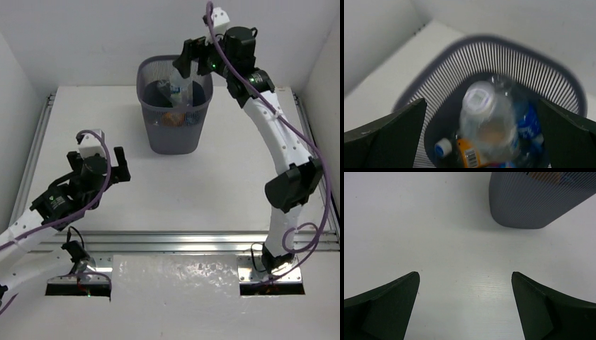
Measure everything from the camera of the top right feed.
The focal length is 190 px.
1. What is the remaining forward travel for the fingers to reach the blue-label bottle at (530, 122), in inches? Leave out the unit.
4.1
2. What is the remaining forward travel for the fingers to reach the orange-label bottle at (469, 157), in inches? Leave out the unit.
1.2
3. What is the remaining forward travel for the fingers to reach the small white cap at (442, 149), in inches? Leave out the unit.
2.0
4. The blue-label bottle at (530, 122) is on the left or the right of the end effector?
right
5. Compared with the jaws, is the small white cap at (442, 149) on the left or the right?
left
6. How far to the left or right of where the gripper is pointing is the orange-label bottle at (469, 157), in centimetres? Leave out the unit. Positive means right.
-2.3
